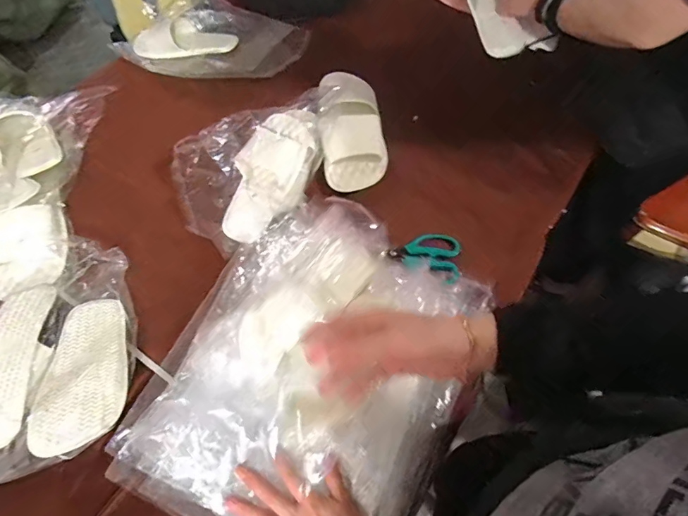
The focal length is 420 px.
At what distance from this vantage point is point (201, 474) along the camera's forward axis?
1.643 feet

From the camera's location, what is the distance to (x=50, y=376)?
54.0 centimetres

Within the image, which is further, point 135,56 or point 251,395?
point 135,56

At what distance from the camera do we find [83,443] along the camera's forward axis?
455 mm

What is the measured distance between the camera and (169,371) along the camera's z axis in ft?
1.937

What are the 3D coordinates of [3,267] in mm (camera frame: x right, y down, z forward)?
(-540, 15, 666)

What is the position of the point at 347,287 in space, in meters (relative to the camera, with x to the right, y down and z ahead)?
(0.006, 0.044, 0.624)

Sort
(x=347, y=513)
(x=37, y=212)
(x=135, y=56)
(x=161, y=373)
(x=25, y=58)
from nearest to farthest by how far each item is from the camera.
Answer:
(x=347, y=513), (x=161, y=373), (x=37, y=212), (x=135, y=56), (x=25, y=58)

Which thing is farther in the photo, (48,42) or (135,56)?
(48,42)

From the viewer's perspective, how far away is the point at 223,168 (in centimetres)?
70.3

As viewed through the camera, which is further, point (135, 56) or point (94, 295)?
point (135, 56)

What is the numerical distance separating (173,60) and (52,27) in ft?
6.204

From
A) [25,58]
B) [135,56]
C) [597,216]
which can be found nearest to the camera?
[135,56]

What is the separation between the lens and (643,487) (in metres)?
0.229

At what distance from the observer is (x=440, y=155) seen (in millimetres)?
777

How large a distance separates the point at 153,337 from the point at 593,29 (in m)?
0.836

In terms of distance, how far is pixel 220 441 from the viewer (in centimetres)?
51.6

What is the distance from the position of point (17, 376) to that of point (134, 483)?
0.213 metres

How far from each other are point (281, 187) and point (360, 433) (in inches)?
15.61

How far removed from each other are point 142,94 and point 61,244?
474mm

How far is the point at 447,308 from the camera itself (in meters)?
0.613

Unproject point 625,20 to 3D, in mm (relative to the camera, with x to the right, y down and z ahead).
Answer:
(422, -355, 629)

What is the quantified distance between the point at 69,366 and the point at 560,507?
574 mm
